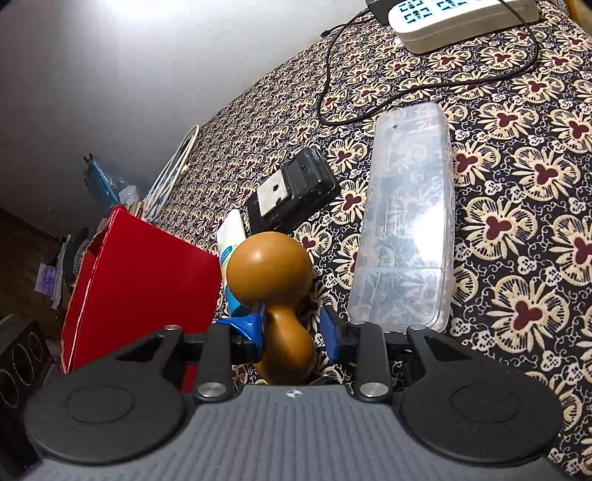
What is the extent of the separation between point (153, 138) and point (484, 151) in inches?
31.19

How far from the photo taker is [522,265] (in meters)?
0.10

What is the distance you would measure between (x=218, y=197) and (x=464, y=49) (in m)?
0.35

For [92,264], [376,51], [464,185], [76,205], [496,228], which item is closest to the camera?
[496,228]

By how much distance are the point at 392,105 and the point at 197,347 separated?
230mm

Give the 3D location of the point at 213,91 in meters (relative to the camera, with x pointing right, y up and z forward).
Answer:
(-0.182, 0.331, 0.529)

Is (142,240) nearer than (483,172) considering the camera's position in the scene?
No

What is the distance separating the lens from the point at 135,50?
0.41m

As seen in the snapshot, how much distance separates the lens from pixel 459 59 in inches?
6.77

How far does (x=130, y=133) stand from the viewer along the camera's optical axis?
658 mm

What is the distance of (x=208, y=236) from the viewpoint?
338 millimetres

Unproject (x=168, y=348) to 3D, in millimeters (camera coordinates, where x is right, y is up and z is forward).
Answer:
(-38, -32, 72)

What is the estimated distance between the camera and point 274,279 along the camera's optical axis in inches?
5.55

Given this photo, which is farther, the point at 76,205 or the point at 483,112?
the point at 76,205

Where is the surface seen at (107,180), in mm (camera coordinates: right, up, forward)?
(-647, 210, 776)

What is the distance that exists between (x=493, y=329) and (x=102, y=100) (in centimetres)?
86.9

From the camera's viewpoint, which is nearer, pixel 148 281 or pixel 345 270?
pixel 345 270

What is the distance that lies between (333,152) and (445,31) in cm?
16.9

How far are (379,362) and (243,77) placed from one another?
57.7cm

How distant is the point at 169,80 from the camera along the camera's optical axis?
499 millimetres

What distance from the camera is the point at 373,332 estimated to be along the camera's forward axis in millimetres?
89

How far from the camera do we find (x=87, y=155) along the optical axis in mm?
761

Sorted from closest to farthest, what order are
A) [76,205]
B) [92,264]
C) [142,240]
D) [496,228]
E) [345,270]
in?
[496,228]
[345,270]
[142,240]
[92,264]
[76,205]
